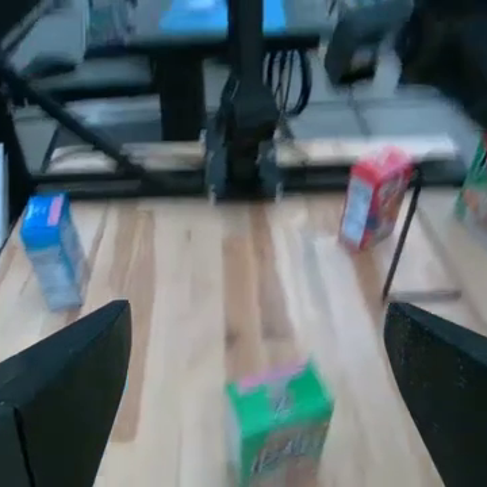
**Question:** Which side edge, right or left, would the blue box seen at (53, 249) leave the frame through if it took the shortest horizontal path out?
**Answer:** left

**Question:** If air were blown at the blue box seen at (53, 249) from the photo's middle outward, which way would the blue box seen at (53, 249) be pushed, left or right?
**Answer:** left

